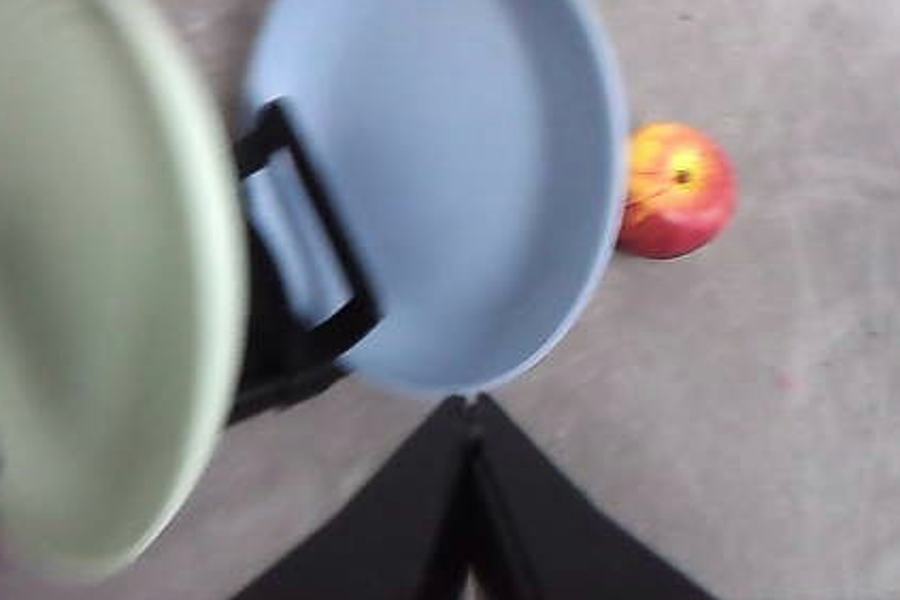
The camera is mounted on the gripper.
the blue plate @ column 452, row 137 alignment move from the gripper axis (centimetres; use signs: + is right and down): (-0.7, 3.4)
